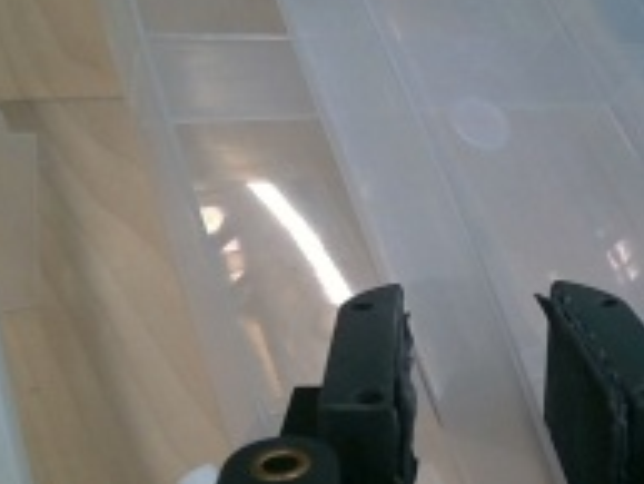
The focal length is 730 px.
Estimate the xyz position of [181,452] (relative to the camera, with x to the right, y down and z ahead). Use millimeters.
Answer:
(-47, 73, 253)

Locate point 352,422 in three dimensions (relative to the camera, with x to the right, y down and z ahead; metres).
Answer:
(0.003, 0.019, 0.076)

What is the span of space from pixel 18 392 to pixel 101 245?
0.064 metres

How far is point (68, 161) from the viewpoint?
0.303 meters

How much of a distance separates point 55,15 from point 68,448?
7.77 inches

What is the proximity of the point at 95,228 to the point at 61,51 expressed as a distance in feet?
0.296

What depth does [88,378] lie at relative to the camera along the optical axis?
258mm

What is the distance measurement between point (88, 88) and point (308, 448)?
0.285 m

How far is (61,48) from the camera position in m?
0.334

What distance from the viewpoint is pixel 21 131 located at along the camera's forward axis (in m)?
0.305

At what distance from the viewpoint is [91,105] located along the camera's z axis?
0.322 metres

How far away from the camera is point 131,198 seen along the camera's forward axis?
303 millimetres

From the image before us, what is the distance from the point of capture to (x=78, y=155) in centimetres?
30.6

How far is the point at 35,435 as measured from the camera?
0.797 feet

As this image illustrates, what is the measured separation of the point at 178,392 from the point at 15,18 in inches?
7.20

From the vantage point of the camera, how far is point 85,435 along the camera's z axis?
0.811ft

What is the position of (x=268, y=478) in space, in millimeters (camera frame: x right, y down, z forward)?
(-5, 23, 69)

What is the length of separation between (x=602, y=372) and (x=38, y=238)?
0.795 feet

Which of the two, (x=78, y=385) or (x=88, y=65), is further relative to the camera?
(x=88, y=65)
